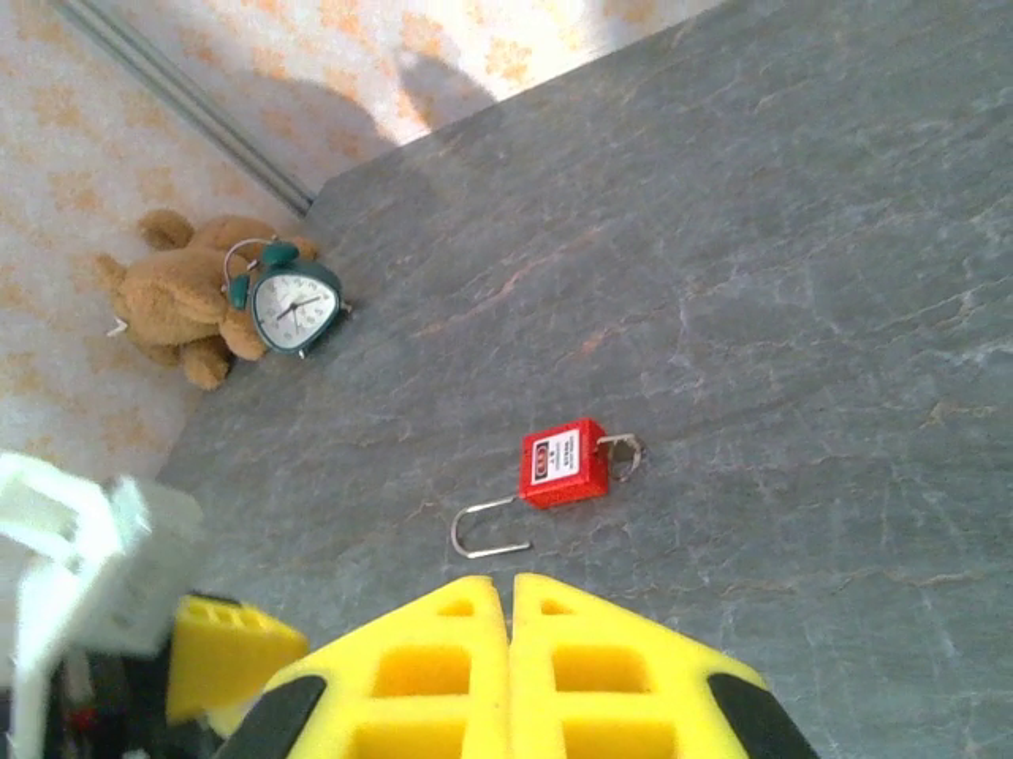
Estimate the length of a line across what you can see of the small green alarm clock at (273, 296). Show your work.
Real size: about 7.4 cm
Endpoints: (253, 317), (309, 261)
Size in the image = sqrt((309 - 253)^2 + (317 - 261)^2) = 79 px
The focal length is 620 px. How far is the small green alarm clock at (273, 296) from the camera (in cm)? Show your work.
Distance = focal length * real size / size in the image = 620 * 7.4 / 79 = 58.1 cm
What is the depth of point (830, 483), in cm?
26.5
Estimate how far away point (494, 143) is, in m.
0.628
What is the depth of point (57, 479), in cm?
19.7
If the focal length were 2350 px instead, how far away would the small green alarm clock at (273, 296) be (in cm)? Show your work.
Distance = focal length * real size / size in the image = 2350 * 7.4 / 79 = 220.1 cm
